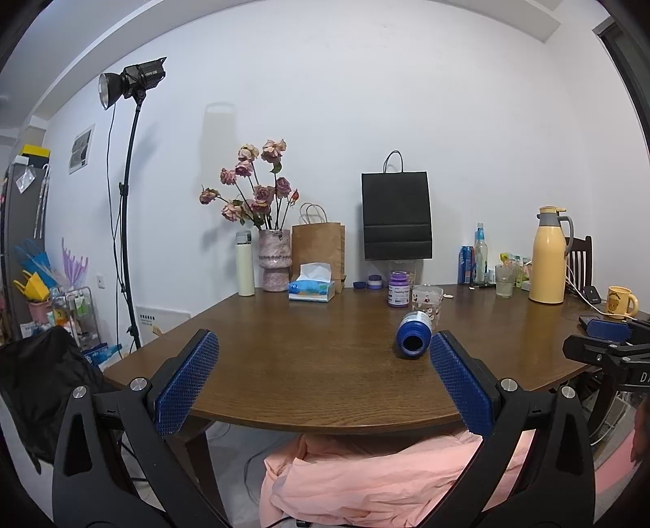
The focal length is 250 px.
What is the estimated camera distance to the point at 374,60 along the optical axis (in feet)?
3.022

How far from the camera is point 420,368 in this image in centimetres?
34.8

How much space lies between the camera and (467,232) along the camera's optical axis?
0.964m

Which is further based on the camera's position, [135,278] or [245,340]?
[135,278]

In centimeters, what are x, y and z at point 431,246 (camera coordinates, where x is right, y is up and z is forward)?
(39.4, 4.4, 84.9)

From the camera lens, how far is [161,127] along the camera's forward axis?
103.9cm

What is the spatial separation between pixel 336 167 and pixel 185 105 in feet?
3.002

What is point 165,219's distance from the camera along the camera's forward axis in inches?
42.51

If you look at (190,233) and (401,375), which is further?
(190,233)

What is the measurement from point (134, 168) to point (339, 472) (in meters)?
1.600

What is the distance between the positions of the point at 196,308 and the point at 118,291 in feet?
2.044

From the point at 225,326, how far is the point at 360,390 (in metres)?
0.377

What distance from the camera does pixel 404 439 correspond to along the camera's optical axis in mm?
295

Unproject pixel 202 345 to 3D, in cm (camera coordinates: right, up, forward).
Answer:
(-5.1, -3.7, 9.2)

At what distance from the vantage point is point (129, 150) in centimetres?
71.1

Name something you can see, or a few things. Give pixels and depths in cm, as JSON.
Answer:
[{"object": "brown table", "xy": [309, 366], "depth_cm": 38.5}, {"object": "purple jar", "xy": [399, 289], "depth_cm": 69.2}, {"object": "blue cup", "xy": [414, 335], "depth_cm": 38.4}]

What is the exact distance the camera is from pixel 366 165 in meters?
0.979

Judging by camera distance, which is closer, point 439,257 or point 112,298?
point 439,257
